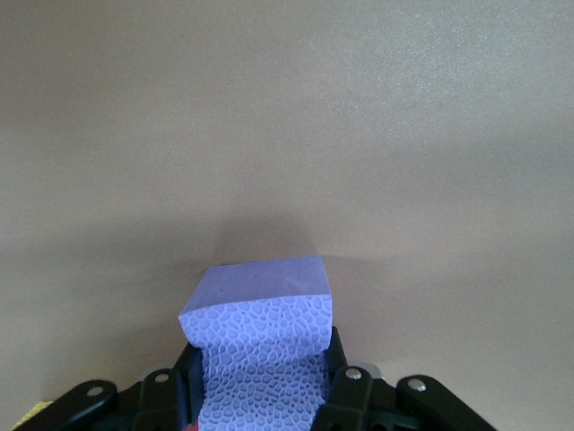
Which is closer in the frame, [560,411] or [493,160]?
[493,160]

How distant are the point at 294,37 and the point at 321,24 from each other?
0.047ft

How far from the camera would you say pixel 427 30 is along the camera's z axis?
0.169m

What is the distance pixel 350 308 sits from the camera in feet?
0.640

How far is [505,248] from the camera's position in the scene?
0.609 feet

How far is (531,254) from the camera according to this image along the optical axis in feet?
0.609

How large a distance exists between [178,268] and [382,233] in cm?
11.4

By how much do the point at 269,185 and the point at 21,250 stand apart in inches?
5.84

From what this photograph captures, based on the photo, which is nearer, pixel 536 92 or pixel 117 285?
pixel 536 92

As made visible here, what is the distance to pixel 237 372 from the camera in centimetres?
13.4

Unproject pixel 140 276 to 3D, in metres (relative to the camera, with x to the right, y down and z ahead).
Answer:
(-0.084, 0.034, 0.196)

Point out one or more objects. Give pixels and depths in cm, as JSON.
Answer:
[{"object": "purple block", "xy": [260, 337], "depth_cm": 13.4}]

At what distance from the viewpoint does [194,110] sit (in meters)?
0.179

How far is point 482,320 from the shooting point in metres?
0.193

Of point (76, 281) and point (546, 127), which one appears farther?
point (76, 281)

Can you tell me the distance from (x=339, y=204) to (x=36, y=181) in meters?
0.167

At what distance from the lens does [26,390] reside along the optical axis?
214 mm

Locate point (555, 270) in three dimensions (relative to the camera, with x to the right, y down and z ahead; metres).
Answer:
(0.145, 0.029, 0.187)
